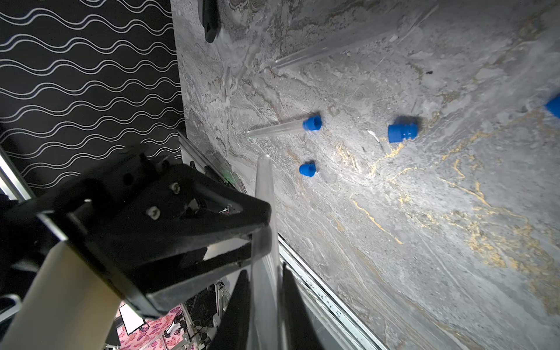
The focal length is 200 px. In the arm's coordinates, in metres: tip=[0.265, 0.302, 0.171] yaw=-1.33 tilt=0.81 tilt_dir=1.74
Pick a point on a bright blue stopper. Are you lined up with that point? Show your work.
Bright blue stopper: at (308, 169)
Where the gripper would land if lowered straight down: (390, 177)
Error right in the image ≈ -0.096 m
Error up in the image ≈ -0.020 m (measured in the arm's xy plane; from this camera angle, the point appears above the landing spot)
Image right, in the arm's axes = (cos(yaw), sin(yaw)) = (cos(-1.33), sin(-1.33)) = (0.238, -0.971)
Image up, in the arm's axes = (-sin(yaw), cos(yaw)) = (0.971, 0.238)
Move = error right * image right + error up * image up = -0.096 * (0.238, -0.971) + (-0.020) * (0.971, 0.238) = (-0.042, 0.088) m
Target = tip + move = (0.265, 0.302) + (-0.042, 0.088) = (0.223, 0.390) m
Length of the move = sqrt((-0.042)^2 + 0.088^2) = 0.098 m
Lined up (within 0.02 m)? 0.098 >= 0.02, so no
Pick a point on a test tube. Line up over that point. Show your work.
Test tube: at (310, 124)
Where the gripper would land if lowered straight down: (390, 177)
Error right in the image ≈ -0.094 m
Error up in the image ≈ 0.037 m
Image right, in the arm's axes = (cos(yaw), sin(yaw)) = (cos(-1.33), sin(-1.33)) = (0.238, -0.971)
Image up, in the arm's axes = (-sin(yaw), cos(yaw)) = (0.971, 0.238)
Move = error right * image right + error up * image up = -0.094 * (0.238, -0.971) + 0.037 * (0.971, 0.238) = (0.014, 0.100) m
Target = tip + move = (0.265, 0.302) + (0.014, 0.100) = (0.279, 0.402) m
Length of the move = sqrt(0.014^2 + 0.100^2) = 0.101 m
Lined up before moving (within 0.02 m)? 0.101 >= 0.02, so no
